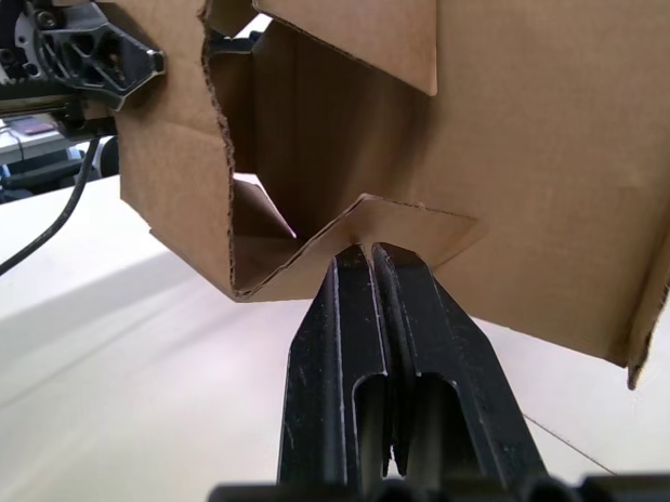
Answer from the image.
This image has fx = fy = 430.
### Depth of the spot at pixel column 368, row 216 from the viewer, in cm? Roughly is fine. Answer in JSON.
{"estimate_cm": 9}

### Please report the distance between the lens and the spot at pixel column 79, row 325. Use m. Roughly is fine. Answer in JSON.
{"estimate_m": 0.35}

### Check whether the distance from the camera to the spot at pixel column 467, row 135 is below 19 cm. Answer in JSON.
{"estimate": true}

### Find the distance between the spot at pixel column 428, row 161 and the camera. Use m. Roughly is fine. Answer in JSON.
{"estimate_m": 0.12}

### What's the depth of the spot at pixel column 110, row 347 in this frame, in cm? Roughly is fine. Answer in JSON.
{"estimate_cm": 32}

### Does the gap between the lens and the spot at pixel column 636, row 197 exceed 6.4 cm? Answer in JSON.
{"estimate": true}

